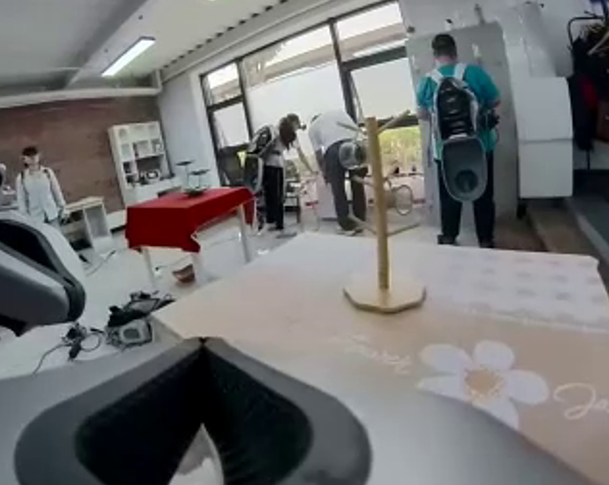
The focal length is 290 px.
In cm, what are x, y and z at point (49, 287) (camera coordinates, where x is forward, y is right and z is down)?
(11.1, -12.6, 2.8)

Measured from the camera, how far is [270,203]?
11.228ft

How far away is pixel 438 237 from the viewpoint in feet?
8.72

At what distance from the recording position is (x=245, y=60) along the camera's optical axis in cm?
411.5

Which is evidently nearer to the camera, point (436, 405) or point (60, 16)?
point (436, 405)

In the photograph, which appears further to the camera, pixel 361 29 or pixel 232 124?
pixel 232 124

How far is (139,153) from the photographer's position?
14.832ft

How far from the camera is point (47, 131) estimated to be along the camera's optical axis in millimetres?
3183

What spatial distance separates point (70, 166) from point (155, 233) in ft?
11.19

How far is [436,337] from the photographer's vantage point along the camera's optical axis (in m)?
0.47

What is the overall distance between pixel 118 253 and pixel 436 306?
3832 mm

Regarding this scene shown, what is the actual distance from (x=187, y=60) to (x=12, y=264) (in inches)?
214.19

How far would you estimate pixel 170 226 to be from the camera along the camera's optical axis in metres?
1.74

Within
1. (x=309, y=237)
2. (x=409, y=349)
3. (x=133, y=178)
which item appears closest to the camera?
(x=409, y=349)

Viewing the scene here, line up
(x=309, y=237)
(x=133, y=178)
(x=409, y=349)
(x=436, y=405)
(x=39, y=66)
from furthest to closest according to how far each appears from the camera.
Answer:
(x=133, y=178), (x=39, y=66), (x=309, y=237), (x=409, y=349), (x=436, y=405)

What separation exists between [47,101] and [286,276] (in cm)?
501.3

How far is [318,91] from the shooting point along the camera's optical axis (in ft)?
12.59

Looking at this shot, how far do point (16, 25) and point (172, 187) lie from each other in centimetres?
370.9

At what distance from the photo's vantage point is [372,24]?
3192 millimetres

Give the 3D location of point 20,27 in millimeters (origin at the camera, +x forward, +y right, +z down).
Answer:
(1557, -2797, -2237)

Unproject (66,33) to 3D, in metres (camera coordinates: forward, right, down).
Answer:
(2.094, -2.622, -2.452)

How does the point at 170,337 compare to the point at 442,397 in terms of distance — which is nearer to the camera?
the point at 442,397

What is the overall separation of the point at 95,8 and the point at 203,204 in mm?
2638
